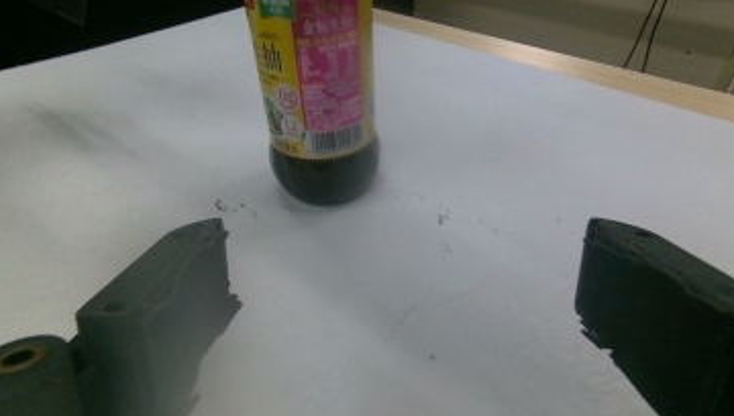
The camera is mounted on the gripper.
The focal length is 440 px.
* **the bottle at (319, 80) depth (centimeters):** 21.0
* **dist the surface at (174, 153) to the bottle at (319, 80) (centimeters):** 16.5
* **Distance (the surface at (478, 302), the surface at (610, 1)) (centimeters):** 146.4
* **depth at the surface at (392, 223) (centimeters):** 25.6
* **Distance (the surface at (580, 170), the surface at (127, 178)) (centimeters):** 30.4
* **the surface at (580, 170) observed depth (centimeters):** 29.3
